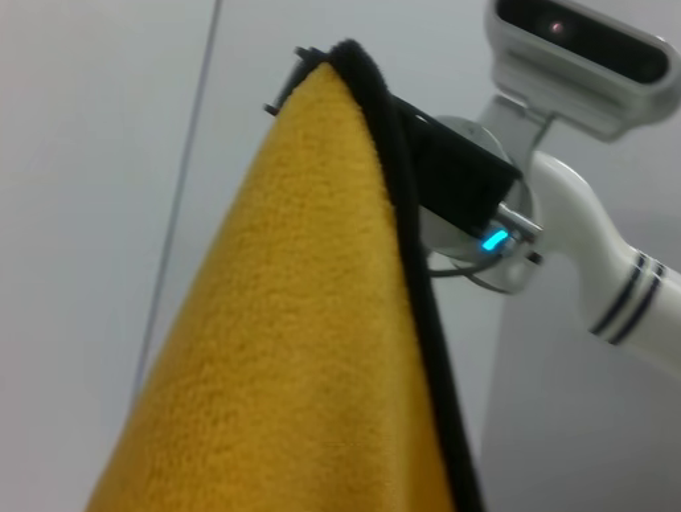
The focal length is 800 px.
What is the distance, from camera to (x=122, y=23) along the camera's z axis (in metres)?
0.710

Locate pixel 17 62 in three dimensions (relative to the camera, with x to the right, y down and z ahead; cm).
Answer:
(-23.7, -14.2, 58.4)

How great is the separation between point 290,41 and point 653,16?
2.599 feet

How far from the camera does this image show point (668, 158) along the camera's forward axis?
4.531 feet

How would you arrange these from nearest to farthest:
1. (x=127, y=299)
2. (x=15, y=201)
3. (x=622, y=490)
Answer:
(x=15, y=201)
(x=127, y=299)
(x=622, y=490)

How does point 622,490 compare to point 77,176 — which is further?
point 622,490

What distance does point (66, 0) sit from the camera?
24.68 inches

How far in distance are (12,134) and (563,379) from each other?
1011 mm

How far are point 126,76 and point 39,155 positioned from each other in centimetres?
14.1

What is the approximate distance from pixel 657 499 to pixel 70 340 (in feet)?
3.331

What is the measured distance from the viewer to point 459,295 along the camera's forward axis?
0.892m

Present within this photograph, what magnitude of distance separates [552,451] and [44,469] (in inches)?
34.49

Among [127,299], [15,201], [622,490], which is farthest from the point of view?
[622,490]

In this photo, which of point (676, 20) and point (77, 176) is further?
point (676, 20)

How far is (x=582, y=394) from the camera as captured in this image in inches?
52.85

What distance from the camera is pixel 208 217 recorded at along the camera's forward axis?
2.878ft

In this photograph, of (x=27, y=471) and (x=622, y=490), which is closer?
(x=27, y=471)

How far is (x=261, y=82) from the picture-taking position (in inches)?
35.23

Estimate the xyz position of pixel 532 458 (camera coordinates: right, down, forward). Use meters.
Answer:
(0.309, 0.327, 1.334)

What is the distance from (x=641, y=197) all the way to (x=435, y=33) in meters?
0.623

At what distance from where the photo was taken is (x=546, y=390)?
134.4 centimetres

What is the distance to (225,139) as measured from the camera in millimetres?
885

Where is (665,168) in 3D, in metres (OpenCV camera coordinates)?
(0.541, -0.146, 1.379)
